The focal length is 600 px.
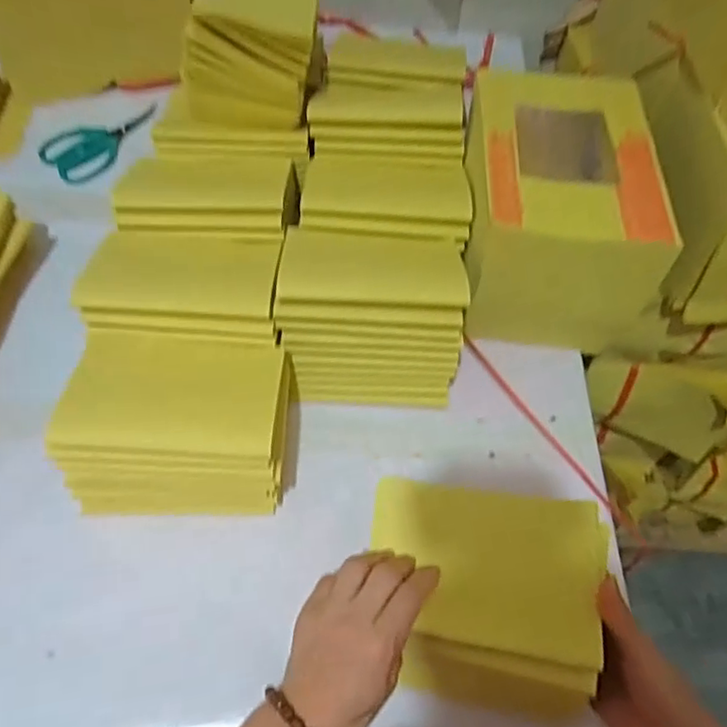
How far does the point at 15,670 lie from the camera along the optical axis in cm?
43.2

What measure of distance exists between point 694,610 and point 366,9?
57.04 inches

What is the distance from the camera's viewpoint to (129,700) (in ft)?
1.44

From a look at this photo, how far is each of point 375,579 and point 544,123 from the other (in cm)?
45.6

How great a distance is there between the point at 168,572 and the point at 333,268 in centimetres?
29.5

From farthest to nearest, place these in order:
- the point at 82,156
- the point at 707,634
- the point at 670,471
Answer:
the point at 707,634 → the point at 670,471 → the point at 82,156

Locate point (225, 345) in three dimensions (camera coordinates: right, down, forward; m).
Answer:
(-0.116, -0.015, 0.499)

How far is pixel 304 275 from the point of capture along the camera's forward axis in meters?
0.54

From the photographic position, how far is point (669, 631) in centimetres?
140.4

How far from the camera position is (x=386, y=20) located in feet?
3.02

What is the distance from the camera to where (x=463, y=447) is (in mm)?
561

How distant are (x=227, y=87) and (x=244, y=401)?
0.32 meters

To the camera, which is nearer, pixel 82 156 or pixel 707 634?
pixel 82 156

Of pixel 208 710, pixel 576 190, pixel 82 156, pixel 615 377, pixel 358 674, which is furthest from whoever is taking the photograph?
pixel 615 377

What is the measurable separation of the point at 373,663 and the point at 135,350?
0.29 metres

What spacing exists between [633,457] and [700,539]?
49.7 centimetres

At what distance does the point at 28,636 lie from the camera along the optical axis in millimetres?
445

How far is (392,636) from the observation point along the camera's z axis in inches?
14.25

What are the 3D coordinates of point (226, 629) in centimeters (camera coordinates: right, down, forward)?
(-10.9, 21.2, 47.4)

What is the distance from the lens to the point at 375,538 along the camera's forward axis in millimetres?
447

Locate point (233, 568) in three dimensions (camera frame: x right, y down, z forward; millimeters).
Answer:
(-108, 171, 496)

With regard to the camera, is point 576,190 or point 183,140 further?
point 183,140

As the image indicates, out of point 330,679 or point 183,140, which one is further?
point 183,140
